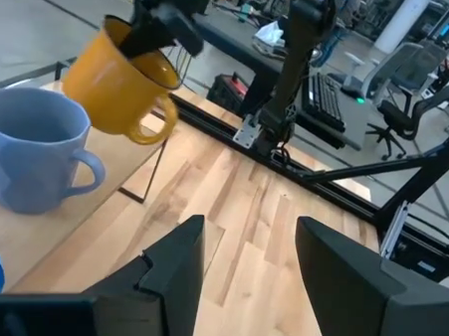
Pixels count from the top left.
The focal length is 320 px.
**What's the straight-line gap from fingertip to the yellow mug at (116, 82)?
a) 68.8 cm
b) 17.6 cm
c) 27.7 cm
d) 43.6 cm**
c)

